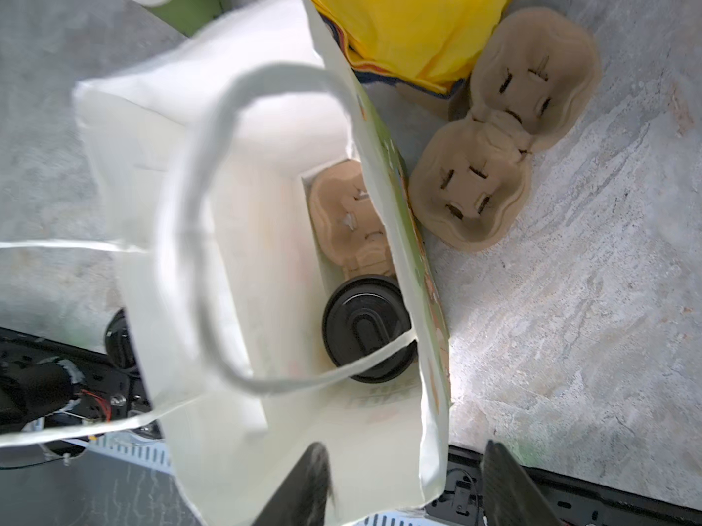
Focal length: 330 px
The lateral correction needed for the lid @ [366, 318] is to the left.
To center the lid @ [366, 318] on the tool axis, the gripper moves 1.2 in to the left and 3.0 in down.
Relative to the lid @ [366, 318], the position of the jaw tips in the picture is lower.
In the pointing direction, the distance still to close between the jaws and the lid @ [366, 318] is 7.1 in.
